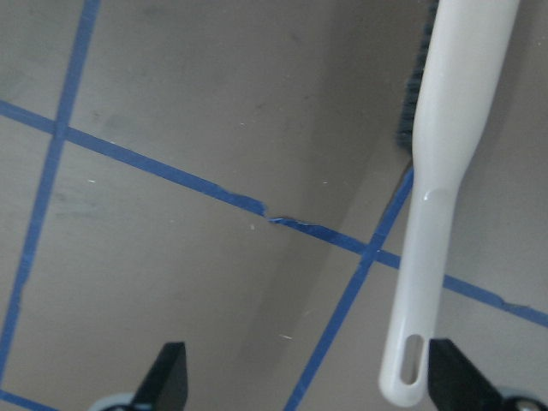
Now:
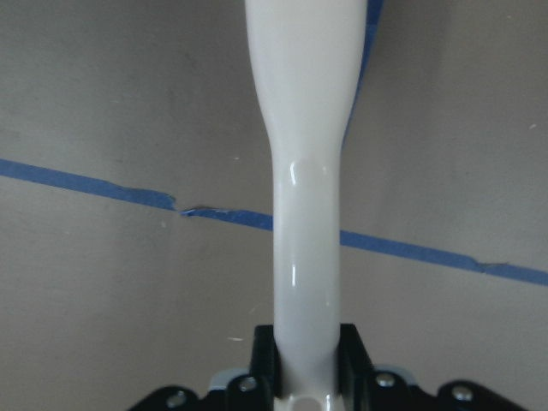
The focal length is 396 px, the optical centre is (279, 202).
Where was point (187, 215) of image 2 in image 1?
[273, 222]
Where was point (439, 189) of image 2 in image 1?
[482, 234]
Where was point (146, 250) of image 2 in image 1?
[233, 246]
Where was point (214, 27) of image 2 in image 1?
[331, 81]
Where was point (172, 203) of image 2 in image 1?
[264, 210]
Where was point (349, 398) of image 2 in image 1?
on the gripper
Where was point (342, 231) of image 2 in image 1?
[398, 257]
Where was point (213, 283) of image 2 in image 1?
[281, 284]
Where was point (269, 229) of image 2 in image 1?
[338, 244]
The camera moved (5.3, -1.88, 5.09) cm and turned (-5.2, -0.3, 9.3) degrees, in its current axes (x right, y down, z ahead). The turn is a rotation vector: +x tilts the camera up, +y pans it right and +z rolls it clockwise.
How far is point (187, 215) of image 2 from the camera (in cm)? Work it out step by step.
Match in image 1: (273, 222)
Lens distortion: small
With the camera's turn undone = (273, 222) rotated by (5.2, 0.3, -9.3) degrees = (275, 187)
Parallax in x = 275 - 187 = 88 px
Pixels from centre = 275 - 279 = -4 px
Depth = (focal length * move right - pixels from centre * move ahead) / parallax = (396 * 5.3 - (-4) * 5.09) / 88 = (2098.8 - (-20.36)) / 88 = 2119.16 / 88 = 24.1 cm
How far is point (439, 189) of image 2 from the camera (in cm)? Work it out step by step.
Match in image 1: (482, 234)
Lens distortion: small
With the camera's turn undone = (482, 234) rotated by (5.2, 0.3, -9.3) degrees = (484, 165)
Parallax in x = 484 - 439 = 45 px
Pixels from centre = 484 - 279 = 205 px
Depth = (focal length * move right - pixels from centre * move ahead) / parallax = (396 * 5.3 - 205 * 5.09) / 45 = (2098.8 - 1043.45) / 45 = 1055.35 / 45 = 23.5 cm
